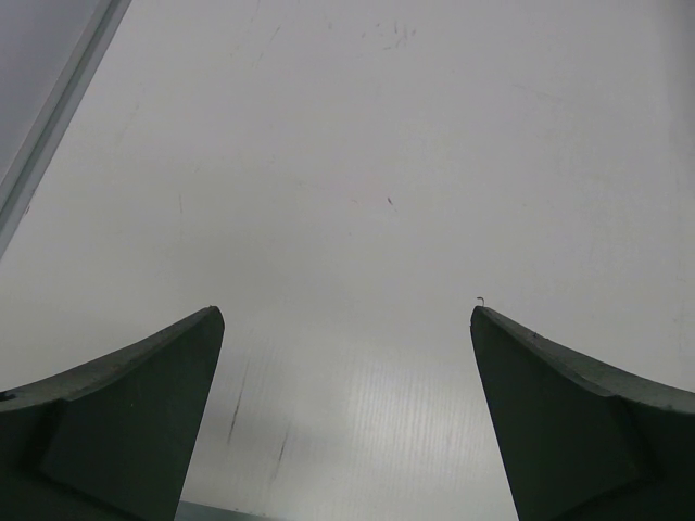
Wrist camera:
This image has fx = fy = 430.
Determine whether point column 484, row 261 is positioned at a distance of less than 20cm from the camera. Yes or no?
no
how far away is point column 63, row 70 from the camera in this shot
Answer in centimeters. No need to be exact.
It's about 44cm away.
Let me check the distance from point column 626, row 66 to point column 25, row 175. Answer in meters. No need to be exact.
They're about 0.66m apart.
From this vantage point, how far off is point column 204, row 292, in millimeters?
I'd estimate 357mm.
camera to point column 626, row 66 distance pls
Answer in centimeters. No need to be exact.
It's 49cm away.
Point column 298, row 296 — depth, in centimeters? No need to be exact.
I'd say 36cm.
